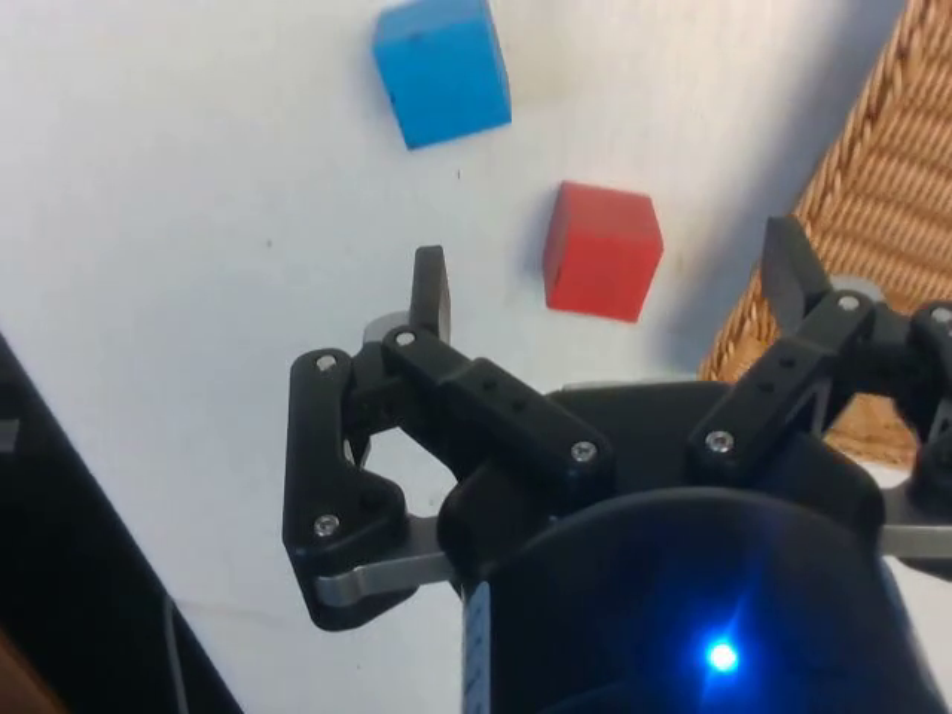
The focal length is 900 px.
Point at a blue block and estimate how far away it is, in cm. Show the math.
Location: (438, 55)
Opposite edges: (384, 84), (500, 52)
Size in the image = √((500 - 384)² + (84 - 52)²) = 120 px
Physical size ≈ 5.2 cm
Depth = focal length × physical size / size in the image = 900 × 5.2 / 120 = 39.0 cm
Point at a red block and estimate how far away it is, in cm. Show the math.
Location: (603, 246)
Opposite edges: (592, 313), (614, 190)
Size in the image = √((614 - 592)² + (313 - 190)²) = 125 px
Physical size ≈ 6.6 cm
Depth = focal length × physical size / size in the image = 900 × 6.6 / 125 = 47.5 cm
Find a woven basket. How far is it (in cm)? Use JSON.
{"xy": [873, 208], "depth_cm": 47.0}
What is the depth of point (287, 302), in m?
0.529
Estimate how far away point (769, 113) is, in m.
0.455
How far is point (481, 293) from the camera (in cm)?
52.3
